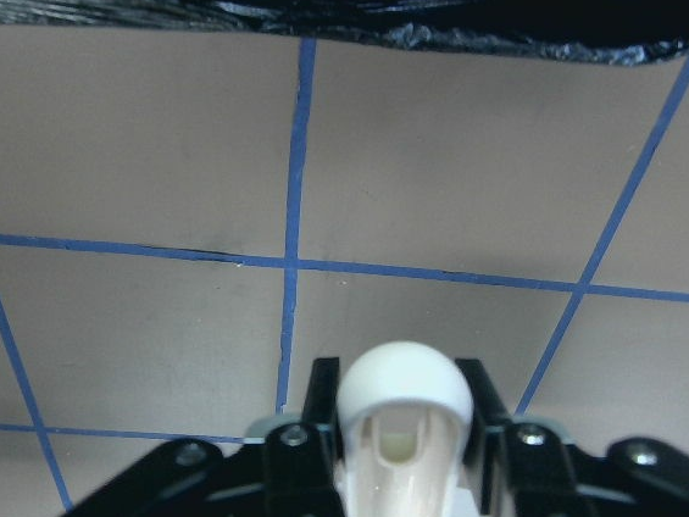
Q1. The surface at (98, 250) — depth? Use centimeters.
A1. Close to 42.3 cm.

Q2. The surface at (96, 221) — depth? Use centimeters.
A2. Close to 40.7 cm.

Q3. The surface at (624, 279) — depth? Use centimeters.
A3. Close to 44.6 cm.

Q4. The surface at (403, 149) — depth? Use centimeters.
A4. Close to 37.5 cm.

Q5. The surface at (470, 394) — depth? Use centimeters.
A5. Close to 13.4 cm.

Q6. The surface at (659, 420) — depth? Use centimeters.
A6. Close to 54.4 cm.

